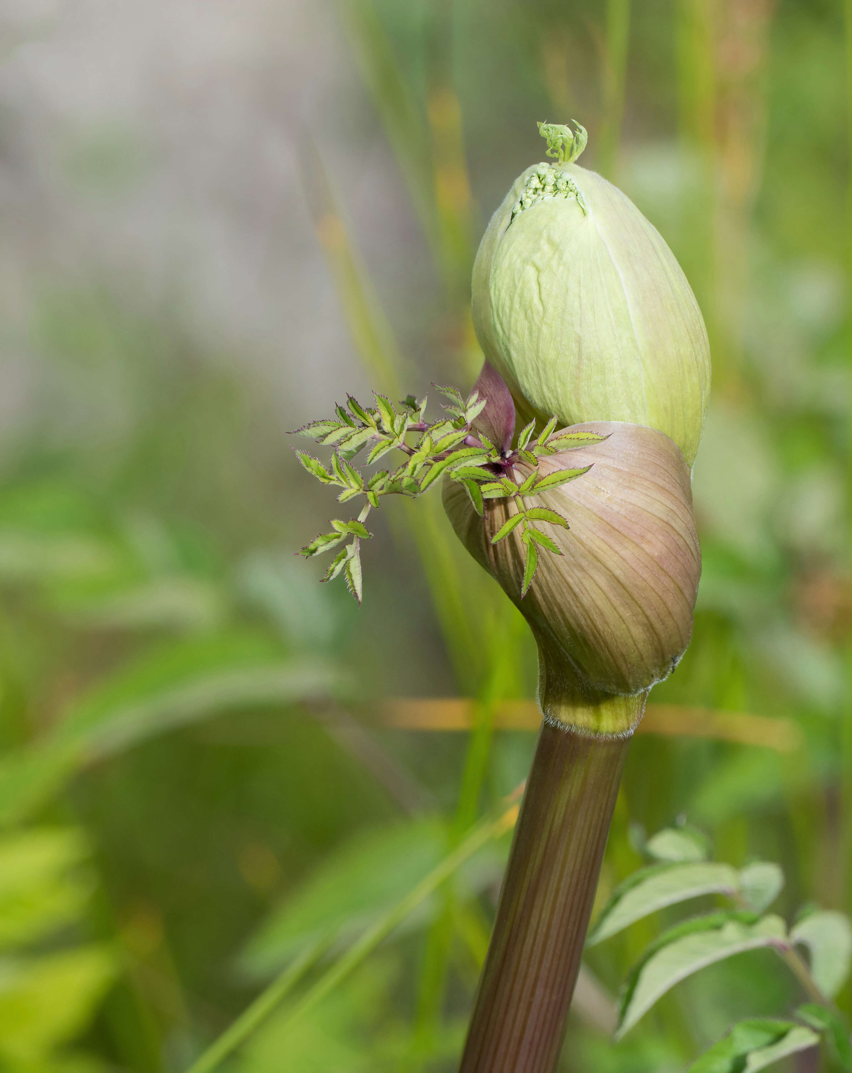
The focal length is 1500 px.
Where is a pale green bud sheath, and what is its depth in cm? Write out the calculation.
Position in the image: (588, 305)
Edges: (518, 179), (688, 463)
Size in pixels = √((688 - 518)² + (463 - 179)²) = 331 px
Physical size ≈ 6.1 cm
Distance = focal length × physical size / size in pixels = 1500 × 6.1 / 331 = 27.6 cm
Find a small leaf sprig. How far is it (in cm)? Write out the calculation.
Position in the image: (437, 462)
Edges: (309, 472), (605, 438)
Size in pixels = √((605 - 309)² + (472 - 438)²) = 298 px
Physical size ≈ 5.4 cm
Distance = focal length × physical size / size in pixels = 1500 × 5.4 / 298 = 27.2 cm
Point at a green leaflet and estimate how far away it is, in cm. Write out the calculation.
Position in the image: (692, 956)
Edges: (622, 997), (780, 917)
Size in pixels = √((780 - 622)² + (997 - 917)²) = 177 px
Physical size ≈ 4.2 cm
Distance = focal length × physical size / size in pixels = 1500 × 4.2 / 177 = 35.6 cm
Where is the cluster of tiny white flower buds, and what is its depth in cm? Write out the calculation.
Position in the image: (546, 188)
Edges: (514, 203), (571, 181)
Size in pixels = √((571 - 514)² + (203 - 181)²) = 61 px
Physical size ≈ 1.1 cm
Distance = focal length × physical size / size in pixels = 1500 × 1.1 / 61 = 27.0 cm
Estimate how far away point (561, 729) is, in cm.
29.3
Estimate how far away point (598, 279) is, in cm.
27.6
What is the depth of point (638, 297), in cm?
27.7
